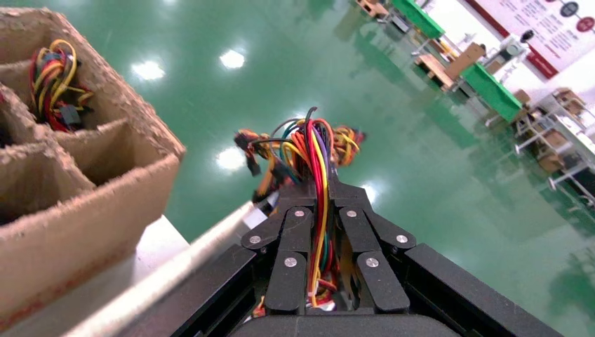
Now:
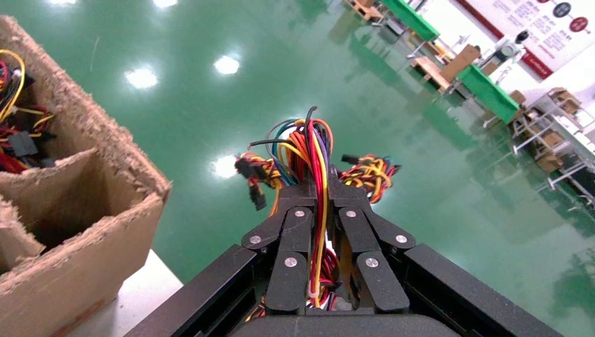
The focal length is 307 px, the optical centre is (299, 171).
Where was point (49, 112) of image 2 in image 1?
[89, 90]
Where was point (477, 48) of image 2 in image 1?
[482, 46]
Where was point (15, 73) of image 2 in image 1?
[68, 57]
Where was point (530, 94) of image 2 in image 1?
[535, 94]
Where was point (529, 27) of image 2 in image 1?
[535, 26]
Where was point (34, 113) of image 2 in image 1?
[78, 91]
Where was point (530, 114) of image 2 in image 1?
[533, 113]
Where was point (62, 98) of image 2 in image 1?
[101, 79]
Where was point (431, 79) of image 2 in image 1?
[434, 77]
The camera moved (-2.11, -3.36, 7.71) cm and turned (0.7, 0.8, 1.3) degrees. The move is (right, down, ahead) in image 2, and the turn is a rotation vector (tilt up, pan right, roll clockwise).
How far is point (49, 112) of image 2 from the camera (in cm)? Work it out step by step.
Same point in image 1: (89, 90)
Lens distortion: small
Without the rotation = (89, 90) rotated by (-0.7, -0.8, -1.3) degrees = (82, 98)
Disparity in x = 82 - 49 = 33 px
Pixels from centre = 82 - 299 = -217 px
Depth = (focal length × move right - pixels from centre × move ahead) / disparity = (307 × (-2.11) - (-217) × 7.71) / 33 = (-647.77 - (-1673.07)) / 33 = 1025.3 / 33 = 31.1 cm
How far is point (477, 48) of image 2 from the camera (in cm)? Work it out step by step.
Same point in image 1: (482, 46)
Lens distortion: small
Without the rotation = (482, 46) rotated by (-0.7, -0.8, -1.3) degrees = (473, 47)
Disparity in x = 473 - 477 = -4 px, too small to triangulate
Depth by eye ≈ 452.6 cm
